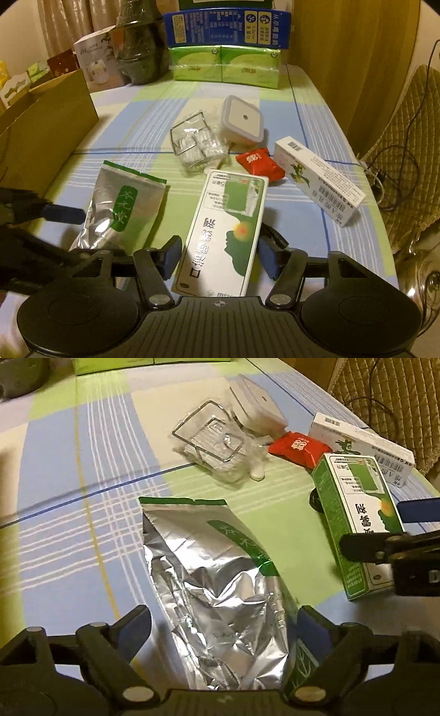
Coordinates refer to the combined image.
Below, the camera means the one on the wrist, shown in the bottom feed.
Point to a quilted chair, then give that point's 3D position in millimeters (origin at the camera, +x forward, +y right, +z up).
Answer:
[412,367], at (554, 504, 449)

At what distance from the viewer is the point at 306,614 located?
11.9 cm

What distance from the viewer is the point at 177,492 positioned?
0.841 feet

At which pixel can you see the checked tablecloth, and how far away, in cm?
(73, 509), 23.4 cm

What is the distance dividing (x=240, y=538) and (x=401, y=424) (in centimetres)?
76.1

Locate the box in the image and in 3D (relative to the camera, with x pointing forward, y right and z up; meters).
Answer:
(357,509), at (0.198, 0.100, 0.020)

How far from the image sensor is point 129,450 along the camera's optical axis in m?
0.28

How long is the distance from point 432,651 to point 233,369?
47.4 centimetres

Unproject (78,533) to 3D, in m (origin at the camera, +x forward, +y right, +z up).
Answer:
(0.221, -0.116, 0.003)

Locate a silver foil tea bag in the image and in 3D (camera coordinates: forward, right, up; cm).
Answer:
[215, 572], at (13.5, -0.2, -1.6)

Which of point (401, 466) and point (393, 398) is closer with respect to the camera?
point (401, 466)

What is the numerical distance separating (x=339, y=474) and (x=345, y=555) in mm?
68

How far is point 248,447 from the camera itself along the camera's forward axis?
0.27 m

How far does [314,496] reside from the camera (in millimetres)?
257

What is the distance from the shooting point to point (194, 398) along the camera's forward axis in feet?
1.17

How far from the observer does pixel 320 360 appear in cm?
80.4

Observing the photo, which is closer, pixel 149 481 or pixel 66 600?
pixel 66 600

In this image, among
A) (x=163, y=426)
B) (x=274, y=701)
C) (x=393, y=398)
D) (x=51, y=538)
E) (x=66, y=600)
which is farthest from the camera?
(x=393, y=398)

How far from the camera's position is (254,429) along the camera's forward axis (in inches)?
11.01

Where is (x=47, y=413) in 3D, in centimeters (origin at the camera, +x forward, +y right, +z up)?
(31.9, -23.2, 16.5)

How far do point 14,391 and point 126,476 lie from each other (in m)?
0.30
